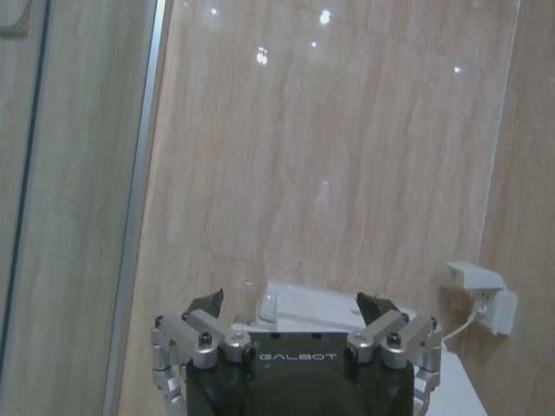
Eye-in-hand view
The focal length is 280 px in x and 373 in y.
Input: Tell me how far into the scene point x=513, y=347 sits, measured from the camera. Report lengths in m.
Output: 0.746 metres
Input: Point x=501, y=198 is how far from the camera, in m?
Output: 0.850 metres
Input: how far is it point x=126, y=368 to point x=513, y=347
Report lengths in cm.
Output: 106.5 centimetres
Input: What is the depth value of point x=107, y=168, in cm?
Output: 72.9 centimetres
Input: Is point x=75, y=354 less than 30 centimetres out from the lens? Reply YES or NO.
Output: NO
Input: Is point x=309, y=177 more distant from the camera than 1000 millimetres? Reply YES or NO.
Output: NO
